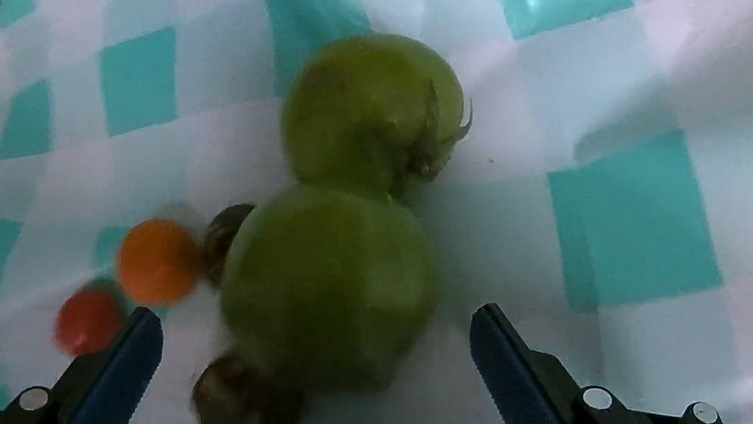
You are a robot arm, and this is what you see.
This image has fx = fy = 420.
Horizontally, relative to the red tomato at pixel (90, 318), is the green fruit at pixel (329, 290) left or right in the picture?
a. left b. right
b
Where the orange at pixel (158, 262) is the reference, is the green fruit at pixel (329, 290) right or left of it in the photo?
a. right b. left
a
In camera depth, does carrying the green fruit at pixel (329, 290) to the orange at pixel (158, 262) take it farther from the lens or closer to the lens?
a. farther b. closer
a
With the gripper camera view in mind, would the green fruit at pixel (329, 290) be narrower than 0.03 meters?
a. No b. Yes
a
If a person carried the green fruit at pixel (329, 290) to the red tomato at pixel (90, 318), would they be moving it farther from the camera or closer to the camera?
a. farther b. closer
a
